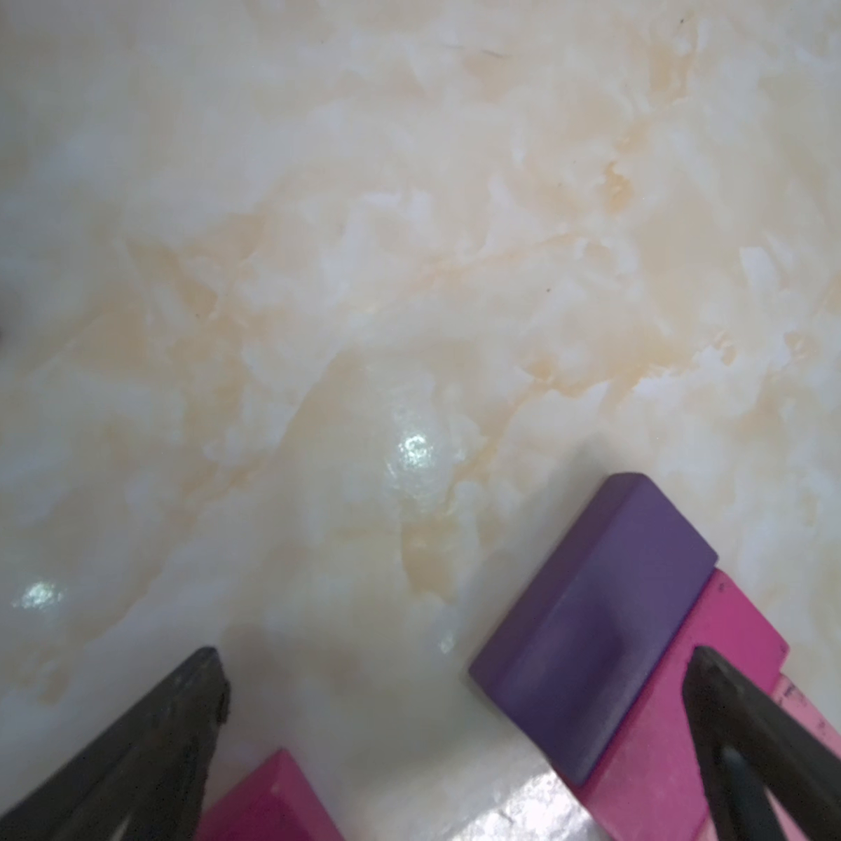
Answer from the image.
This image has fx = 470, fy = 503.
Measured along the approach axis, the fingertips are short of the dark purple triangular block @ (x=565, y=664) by 0.006 metres.
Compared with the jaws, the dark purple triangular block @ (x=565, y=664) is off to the right.
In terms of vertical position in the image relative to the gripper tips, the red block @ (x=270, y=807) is further down.
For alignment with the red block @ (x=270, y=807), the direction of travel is left.
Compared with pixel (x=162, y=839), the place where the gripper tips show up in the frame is higher.
